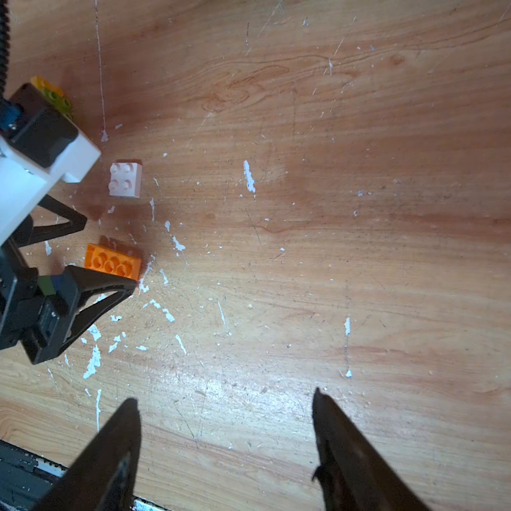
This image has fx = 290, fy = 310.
Shifting the gripper to the camera's left: is that moving closer to the pale studded block at [126, 171]?
yes
Where would you grab the orange plastic brick at [103, 259], its right or left side, to pull it out toward the nearest side edge of the image?
left
To find the orange plastic brick at [103, 259] in a copy of this photo flipped top-to-bottom, should you look on the right or left?
left
